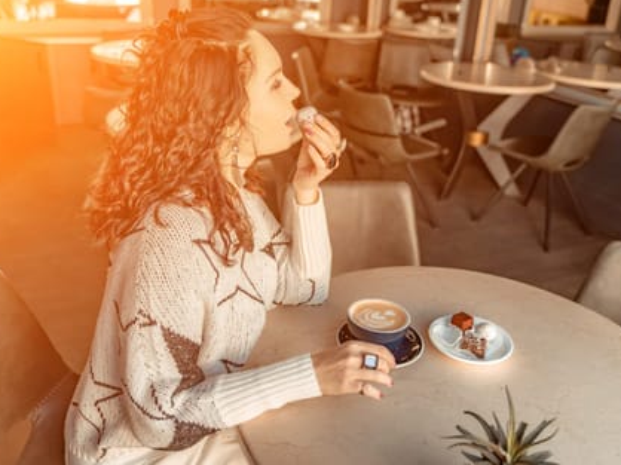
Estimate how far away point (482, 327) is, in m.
1.257
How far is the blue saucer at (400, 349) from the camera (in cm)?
124.1
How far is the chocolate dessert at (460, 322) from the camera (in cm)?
128.3
